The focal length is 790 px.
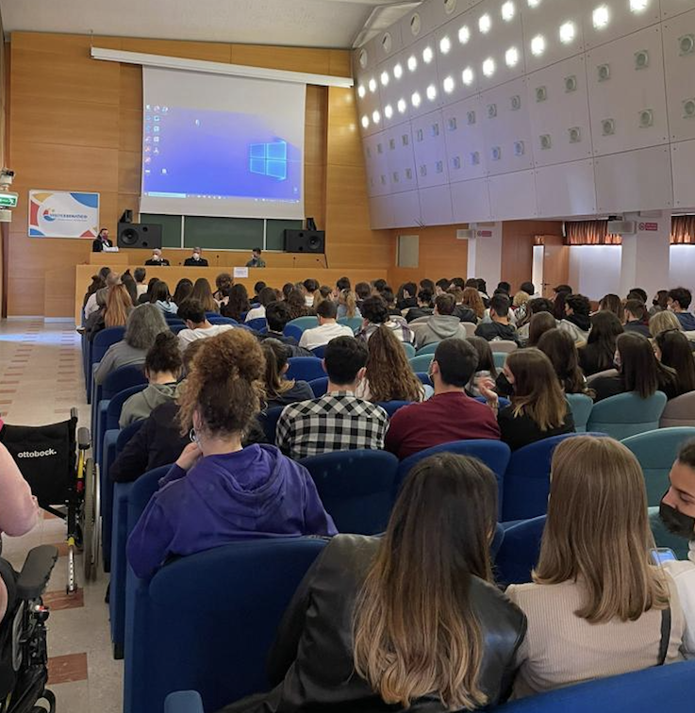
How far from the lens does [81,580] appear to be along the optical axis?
12.7 feet

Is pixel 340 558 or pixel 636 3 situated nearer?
pixel 340 558

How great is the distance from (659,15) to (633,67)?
2.62 feet

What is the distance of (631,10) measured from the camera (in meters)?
9.95

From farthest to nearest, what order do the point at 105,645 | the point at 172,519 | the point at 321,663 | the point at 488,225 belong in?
the point at 488,225 > the point at 105,645 > the point at 172,519 > the point at 321,663

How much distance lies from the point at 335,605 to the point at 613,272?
16373 millimetres

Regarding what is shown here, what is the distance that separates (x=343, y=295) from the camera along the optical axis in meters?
9.30

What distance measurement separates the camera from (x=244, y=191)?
59.7 feet

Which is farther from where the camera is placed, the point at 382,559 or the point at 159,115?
the point at 159,115

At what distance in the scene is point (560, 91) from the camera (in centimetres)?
1173

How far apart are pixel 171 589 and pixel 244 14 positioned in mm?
16422

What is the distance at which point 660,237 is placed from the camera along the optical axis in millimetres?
12207

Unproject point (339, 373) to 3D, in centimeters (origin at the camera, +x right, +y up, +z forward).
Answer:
(-3, -7, 354)

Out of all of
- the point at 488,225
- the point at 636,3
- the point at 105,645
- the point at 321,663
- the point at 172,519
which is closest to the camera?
the point at 321,663

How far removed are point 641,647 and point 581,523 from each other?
272mm

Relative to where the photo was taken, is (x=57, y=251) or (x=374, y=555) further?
(x=57, y=251)

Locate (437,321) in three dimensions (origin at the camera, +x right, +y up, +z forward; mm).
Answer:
(819, 324, 7200)

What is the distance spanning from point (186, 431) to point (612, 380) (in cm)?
278

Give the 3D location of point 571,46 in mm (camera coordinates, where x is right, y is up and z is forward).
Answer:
(3191, 4406, 11133)

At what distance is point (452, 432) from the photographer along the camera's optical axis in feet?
11.6

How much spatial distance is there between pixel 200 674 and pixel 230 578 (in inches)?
13.0

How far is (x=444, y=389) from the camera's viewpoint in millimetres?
3698

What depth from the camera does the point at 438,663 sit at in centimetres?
144
